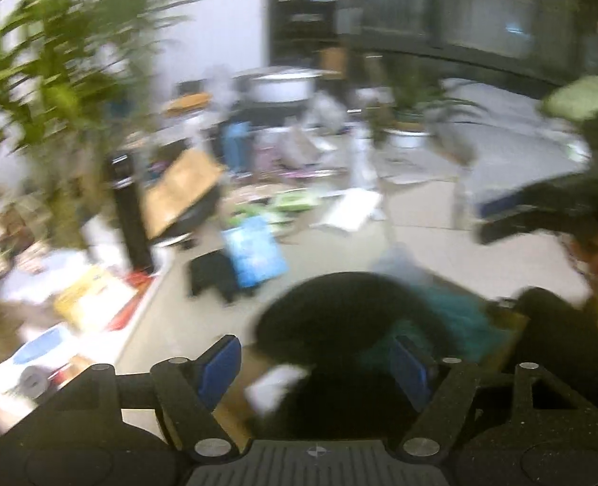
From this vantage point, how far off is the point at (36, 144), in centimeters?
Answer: about 45.1 centimetres
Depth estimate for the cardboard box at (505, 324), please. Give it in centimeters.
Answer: about 28.1 centimetres
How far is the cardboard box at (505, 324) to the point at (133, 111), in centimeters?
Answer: about 100.3 centimetres
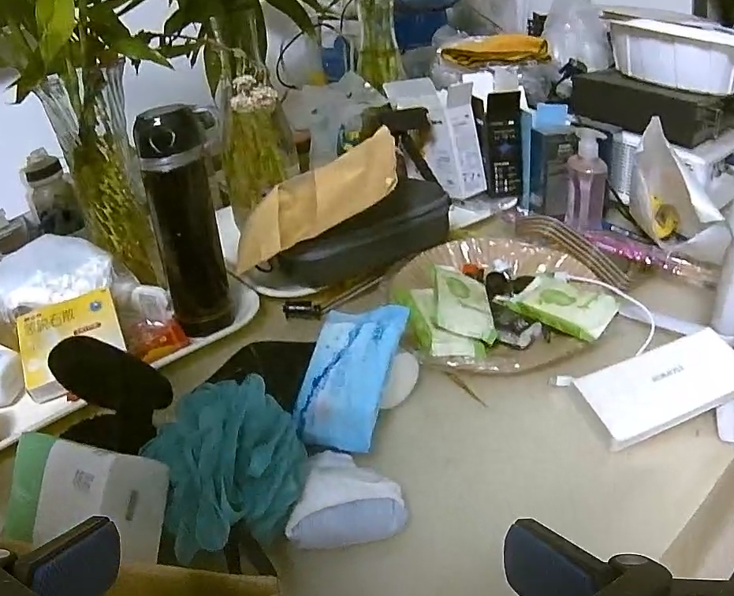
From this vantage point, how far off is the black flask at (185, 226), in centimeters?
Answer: about 55.3 centimetres
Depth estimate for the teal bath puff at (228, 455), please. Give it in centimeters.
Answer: about 32.6 centimetres
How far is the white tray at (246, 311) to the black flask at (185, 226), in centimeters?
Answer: about 11.9 centimetres
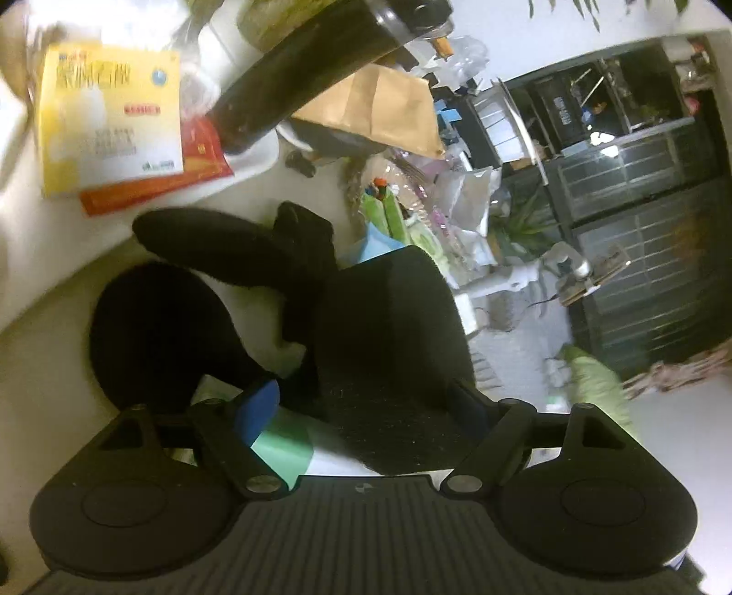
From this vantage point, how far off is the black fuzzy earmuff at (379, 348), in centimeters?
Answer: about 13.4 centimetres
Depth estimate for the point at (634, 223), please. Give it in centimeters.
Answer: about 168.2 centimetres
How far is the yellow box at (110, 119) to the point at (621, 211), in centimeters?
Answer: about 244.8 centimetres
